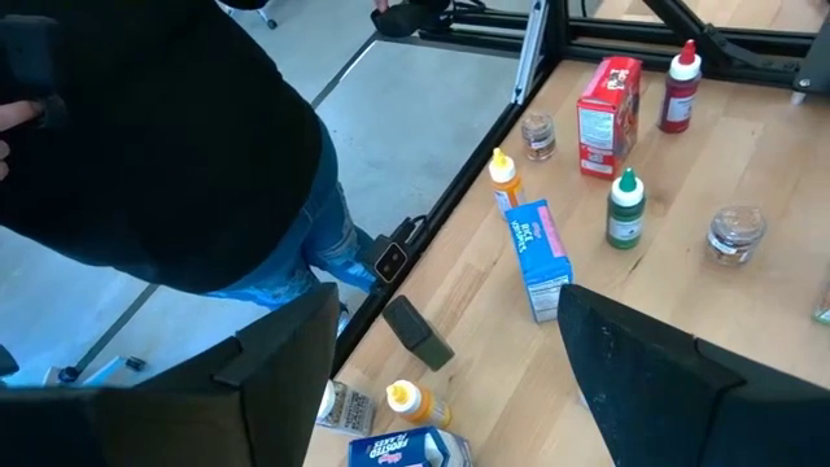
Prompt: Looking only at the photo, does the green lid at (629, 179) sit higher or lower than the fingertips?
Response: In the photo, the green lid at (629, 179) appears higher than the fingertips.

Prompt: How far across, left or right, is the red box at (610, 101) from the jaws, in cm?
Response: 18.9 cm to the right or so.

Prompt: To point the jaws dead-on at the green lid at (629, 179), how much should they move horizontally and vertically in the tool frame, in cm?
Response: You'd move 18.9 cm to the right and 3.6 cm down.

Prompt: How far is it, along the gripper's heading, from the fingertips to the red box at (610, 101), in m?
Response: 0.349 m.

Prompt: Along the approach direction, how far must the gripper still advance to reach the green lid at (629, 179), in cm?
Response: 28.5 cm more.

